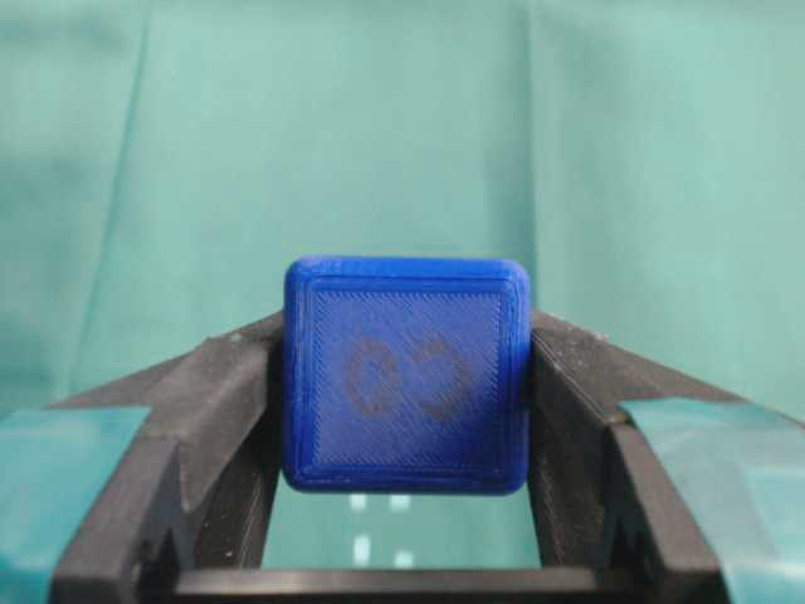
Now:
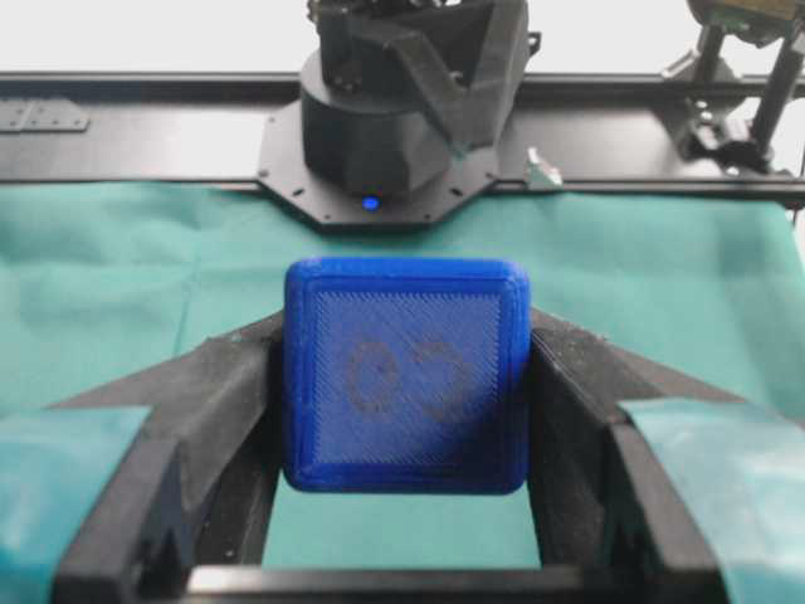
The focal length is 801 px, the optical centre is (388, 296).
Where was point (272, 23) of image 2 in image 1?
out of view
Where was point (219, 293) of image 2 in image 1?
[187, 22]
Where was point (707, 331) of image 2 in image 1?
[743, 95]
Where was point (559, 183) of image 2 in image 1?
out of view
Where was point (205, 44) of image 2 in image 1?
out of view
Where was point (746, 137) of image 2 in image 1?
out of view
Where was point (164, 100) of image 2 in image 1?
out of view
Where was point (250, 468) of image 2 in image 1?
on the gripper
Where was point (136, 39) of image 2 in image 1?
out of view
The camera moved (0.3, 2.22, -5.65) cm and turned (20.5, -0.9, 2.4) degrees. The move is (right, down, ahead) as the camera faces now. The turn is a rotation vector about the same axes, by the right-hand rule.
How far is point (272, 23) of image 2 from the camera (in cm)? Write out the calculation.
Match in image 1: out of view, so can't triangulate
Depth by eye ≈ 86.2 cm
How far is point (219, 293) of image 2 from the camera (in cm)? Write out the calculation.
Match in image 1: (187, 22)
Lens distortion: small
Without the rotation = (187, 22) rotated by (-20.5, 0.9, -2.4) degrees = (206, 327)
Disparity in y = 327 - 293 = 34 px
Pixels from centre = 327 - 296 = 31 px
Depth = (focal length * move down - pixels from centre * move ahead) / disparity = (801 * 2.22 - 31 * (-5.65)) / 34 = (1778.22 - (-175.15)) / 34 = 1953.37 / 34 = 57.5 cm
